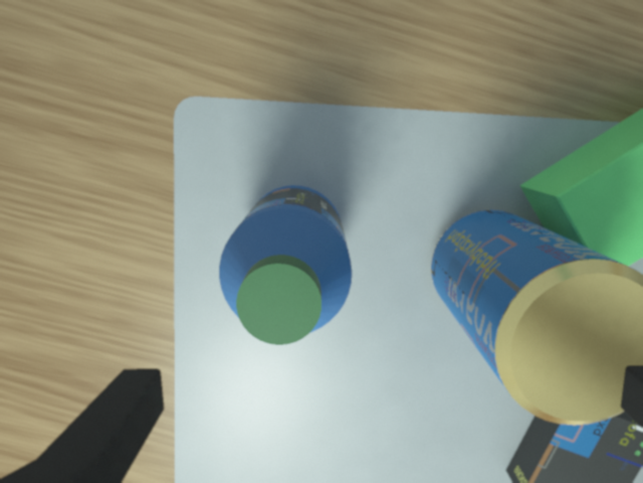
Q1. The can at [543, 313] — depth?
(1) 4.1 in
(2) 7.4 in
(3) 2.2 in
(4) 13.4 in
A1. (2)

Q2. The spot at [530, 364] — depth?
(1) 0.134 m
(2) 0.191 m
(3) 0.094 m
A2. (2)

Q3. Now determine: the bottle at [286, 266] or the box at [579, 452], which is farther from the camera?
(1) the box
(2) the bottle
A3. (1)

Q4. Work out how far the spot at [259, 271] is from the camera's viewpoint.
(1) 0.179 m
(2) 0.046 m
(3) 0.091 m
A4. (1)

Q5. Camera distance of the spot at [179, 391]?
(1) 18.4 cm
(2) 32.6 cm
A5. (2)

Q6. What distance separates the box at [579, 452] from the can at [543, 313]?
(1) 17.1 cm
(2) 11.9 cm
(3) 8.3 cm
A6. (1)

